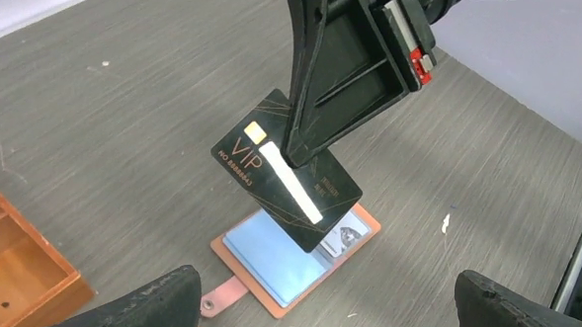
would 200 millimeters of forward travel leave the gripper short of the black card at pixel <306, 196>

No

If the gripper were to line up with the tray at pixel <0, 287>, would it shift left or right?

Left

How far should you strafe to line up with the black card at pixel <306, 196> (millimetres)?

Left by 13 millimeters

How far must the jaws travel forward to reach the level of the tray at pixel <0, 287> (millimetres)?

113 millimeters

